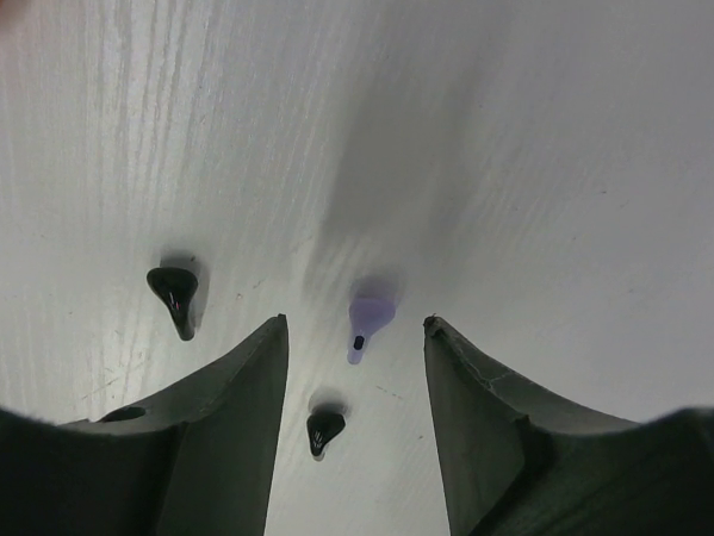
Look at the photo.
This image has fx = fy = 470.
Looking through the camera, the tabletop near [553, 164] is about 14.6cm away.
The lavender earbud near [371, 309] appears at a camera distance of 16.7cm.
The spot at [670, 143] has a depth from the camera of 14.3cm.
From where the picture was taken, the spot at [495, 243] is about 16.0cm away.
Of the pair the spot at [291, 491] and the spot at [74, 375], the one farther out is the spot at [291, 491].
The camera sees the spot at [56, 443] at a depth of 4.0cm.
